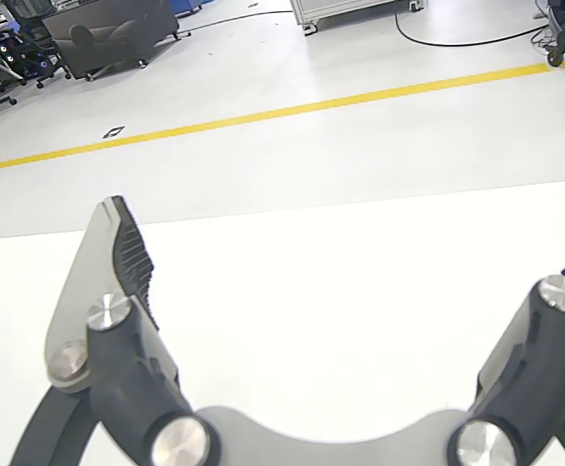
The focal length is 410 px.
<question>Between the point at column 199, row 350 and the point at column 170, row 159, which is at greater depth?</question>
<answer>point at column 170, row 159</answer>
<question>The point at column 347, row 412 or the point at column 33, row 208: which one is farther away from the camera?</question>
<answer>point at column 33, row 208</answer>
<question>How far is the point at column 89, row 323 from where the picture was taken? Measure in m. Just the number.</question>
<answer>0.087</answer>
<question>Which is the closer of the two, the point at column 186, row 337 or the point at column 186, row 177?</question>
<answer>point at column 186, row 337</answer>
